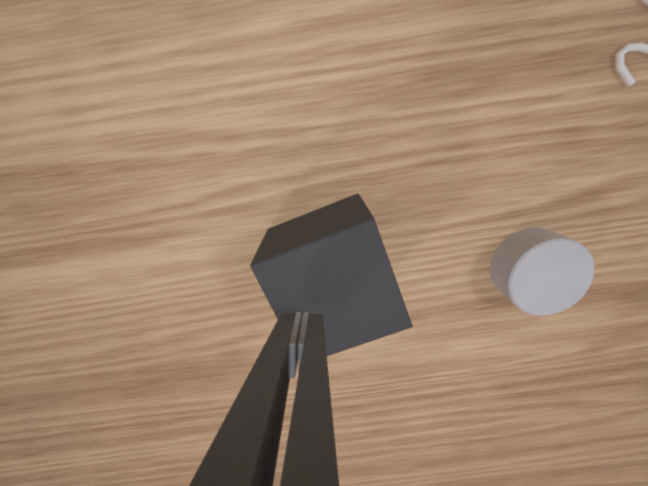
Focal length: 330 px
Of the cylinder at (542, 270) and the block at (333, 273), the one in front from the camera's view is the block.
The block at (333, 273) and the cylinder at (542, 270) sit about 11.9 centimetres from each other.
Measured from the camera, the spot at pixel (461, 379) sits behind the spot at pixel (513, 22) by 7.0 centimetres.
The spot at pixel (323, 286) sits 14.0 centimetres from the camera.
